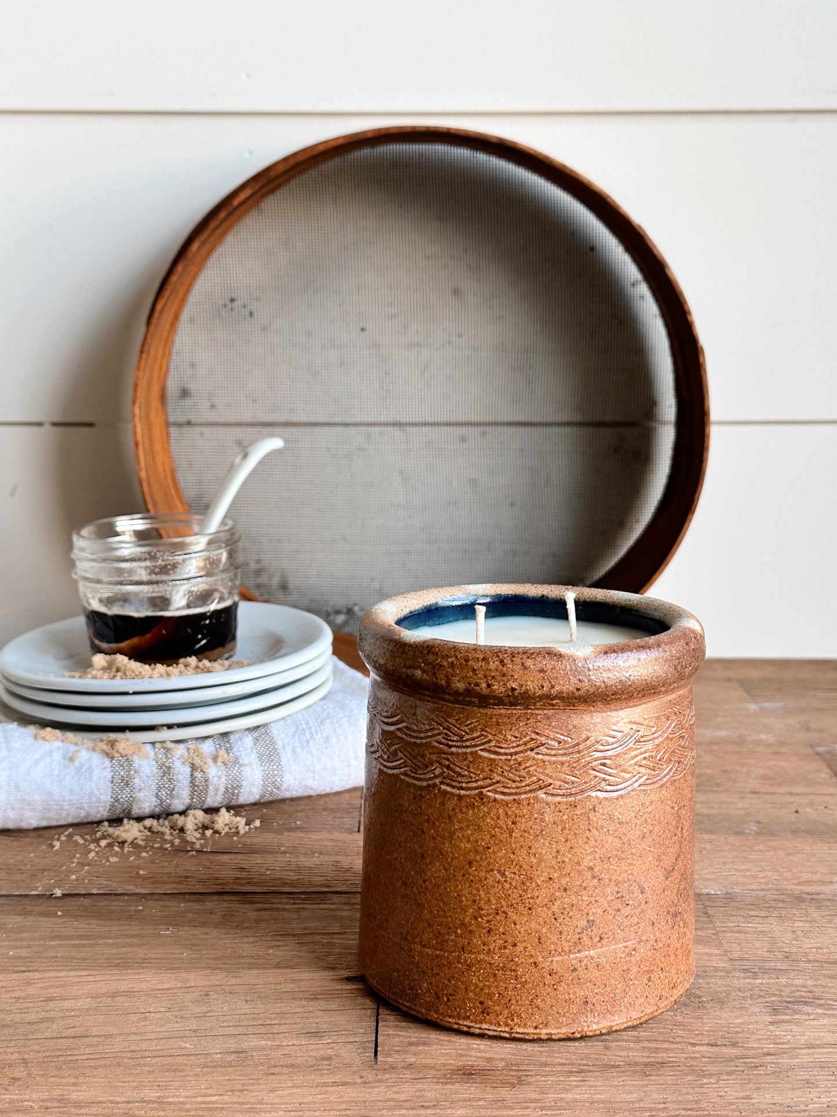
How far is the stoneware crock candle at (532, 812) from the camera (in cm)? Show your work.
Edges: (532, 584), (532, 1039)
Physical span ≈ 15.5 cm
Span in the image = 1039 − 584 = 455 px
Focal length ≈ 1000 px
Distance = focal length × physical span / span in the image = 1000 × 15.5 / 455 = 34.1 cm
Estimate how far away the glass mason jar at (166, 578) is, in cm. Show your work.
Edges: (74, 574), (239, 574)
Physical span ≈ 10.5 cm
Span in the image = 239 − 74 = 165 px
Distance = focal length × physical span / span in the image = 1000 × 10.5 / 165 = 63.6 cm
